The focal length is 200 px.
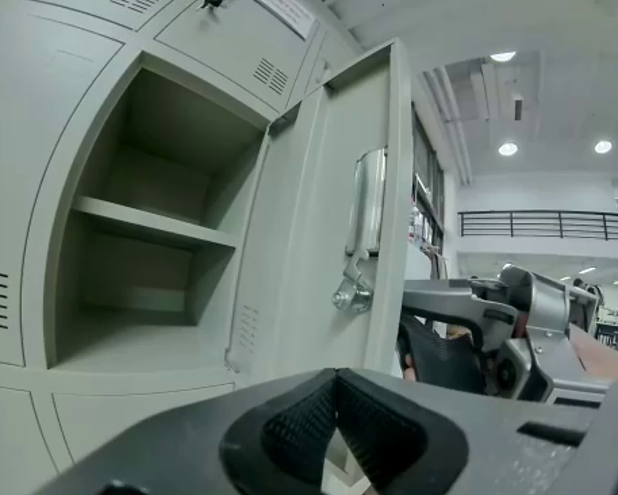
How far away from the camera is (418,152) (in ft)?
11.661

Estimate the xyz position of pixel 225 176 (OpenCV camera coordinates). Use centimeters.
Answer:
(-22.2, -18.9, 52.1)

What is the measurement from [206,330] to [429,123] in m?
5.307

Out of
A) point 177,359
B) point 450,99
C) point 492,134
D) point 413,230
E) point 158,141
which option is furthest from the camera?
point 492,134

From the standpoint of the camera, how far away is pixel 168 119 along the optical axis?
35.0cm

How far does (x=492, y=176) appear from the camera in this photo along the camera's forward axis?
4.813 meters

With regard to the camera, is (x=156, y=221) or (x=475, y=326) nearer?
(x=475, y=326)

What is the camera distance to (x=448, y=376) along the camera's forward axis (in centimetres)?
10.9

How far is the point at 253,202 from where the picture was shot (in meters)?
0.329

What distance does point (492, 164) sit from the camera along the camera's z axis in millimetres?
4408

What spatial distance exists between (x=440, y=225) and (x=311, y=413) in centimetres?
539.7

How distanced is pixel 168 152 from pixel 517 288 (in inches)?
28.48

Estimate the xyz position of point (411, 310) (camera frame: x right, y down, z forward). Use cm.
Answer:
(7.9, 4.8, 14.0)

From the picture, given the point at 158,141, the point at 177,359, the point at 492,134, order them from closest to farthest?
the point at 177,359 → the point at 158,141 → the point at 492,134

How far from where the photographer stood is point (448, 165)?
4796mm

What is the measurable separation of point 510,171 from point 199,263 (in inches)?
299.02

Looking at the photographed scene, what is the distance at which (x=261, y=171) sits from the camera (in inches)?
13.19

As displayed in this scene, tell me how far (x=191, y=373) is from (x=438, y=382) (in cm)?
30.3

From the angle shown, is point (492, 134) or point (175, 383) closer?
point (175, 383)

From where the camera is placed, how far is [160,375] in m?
0.210

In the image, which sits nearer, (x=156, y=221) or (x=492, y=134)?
(x=156, y=221)

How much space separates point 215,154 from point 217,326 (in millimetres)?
415

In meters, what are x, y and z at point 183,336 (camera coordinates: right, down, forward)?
(-0.261, 0.173, 0.363)
